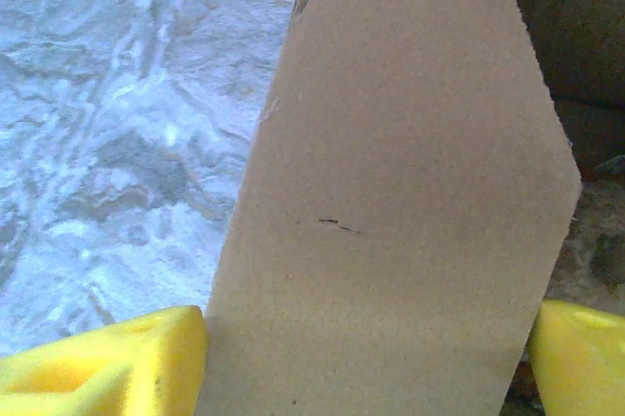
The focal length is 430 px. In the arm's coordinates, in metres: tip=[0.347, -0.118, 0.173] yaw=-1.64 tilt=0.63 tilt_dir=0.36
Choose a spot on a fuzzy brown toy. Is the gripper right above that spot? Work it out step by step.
Fuzzy brown toy: at (616, 252)
Going straight down, the gripper lands at: (363, 327)
Offset right in the picture ≈ 0.062 m
Offset up in the picture ≈ 0.012 m
Picture right, in the arm's axes = (cos(yaw), sin(yaw)) = (cos(-1.64), sin(-1.64)) = (-0.069, -0.998)
Picture up, in the arm's axes = (-sin(yaw), cos(yaw)) = (0.998, -0.069)
Move = offset right · picture right + offset up · picture up = 0.062 · (-0.069, -0.998) + 0.012 · (0.998, -0.069) = (0.008, -0.063) m
New position = tip + move = (0.347, -0.118) + (0.008, -0.063) = (0.355, -0.181) m
Distance to move = √(0.008² + (-0.063)²) = 0.064 m
Lined up (within 0.02 m)? 0.064 ≥ 0.02, so no
